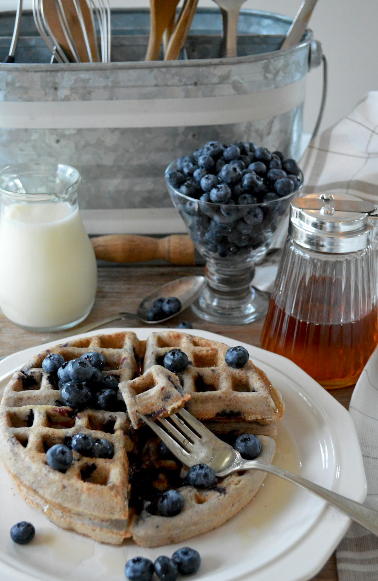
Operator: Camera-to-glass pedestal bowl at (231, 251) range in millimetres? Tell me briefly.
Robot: Depth: 640 millimeters.
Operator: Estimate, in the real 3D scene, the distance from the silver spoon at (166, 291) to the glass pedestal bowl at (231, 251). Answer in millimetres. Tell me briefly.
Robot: They're about 74 millimeters apart.
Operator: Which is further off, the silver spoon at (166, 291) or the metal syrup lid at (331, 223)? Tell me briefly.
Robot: The more distant is the silver spoon.
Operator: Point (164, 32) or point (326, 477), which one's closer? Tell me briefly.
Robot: It looks like point (326, 477) is nearer.
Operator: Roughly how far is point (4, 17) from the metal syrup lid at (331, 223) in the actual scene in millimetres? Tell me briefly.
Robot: Looks like 394 millimeters.
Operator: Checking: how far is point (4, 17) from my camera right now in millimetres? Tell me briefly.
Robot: Looks like 756 millimeters.
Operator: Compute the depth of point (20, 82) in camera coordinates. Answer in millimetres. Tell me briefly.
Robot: 637 millimeters.
